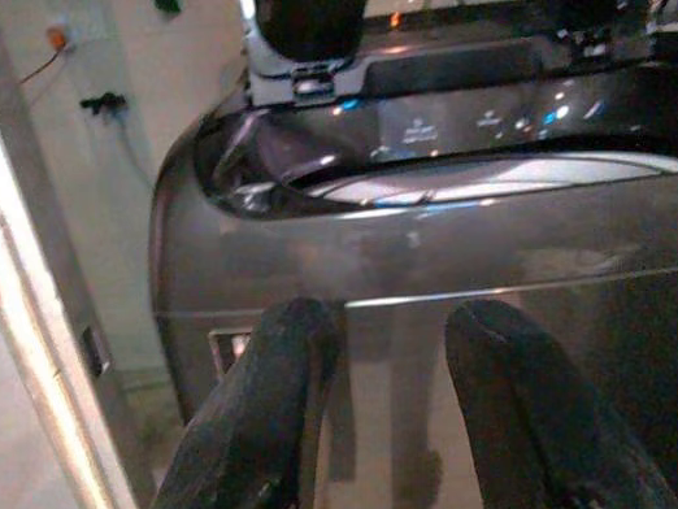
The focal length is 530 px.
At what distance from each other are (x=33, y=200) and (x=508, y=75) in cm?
54.1

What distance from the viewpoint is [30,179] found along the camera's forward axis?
0.265 m

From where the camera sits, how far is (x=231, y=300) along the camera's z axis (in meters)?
0.300

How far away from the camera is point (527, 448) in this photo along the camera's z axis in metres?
0.063

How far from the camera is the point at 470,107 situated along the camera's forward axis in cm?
63.4

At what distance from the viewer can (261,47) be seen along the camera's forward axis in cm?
56.7

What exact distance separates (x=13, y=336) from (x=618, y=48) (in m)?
0.668

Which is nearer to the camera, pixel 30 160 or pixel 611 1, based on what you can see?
pixel 30 160

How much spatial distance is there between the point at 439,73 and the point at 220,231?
1.395 feet

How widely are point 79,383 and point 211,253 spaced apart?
4.02 inches

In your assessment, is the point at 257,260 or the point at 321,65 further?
the point at 321,65

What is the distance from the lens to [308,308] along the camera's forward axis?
0.093 metres

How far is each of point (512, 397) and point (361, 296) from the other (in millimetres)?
232

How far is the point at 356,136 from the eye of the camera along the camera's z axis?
2.118 ft

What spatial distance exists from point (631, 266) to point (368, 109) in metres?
0.395

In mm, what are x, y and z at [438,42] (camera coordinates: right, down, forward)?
(115, -245, 617)

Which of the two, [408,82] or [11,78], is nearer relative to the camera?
[11,78]

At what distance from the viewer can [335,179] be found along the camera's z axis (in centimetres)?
64.1

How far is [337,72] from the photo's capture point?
0.606 m

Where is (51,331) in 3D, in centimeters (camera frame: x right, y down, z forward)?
(-15.1, 4.1, 27.9)

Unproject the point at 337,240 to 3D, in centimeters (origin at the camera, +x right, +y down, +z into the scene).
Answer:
(-0.1, -0.7, 28.9)
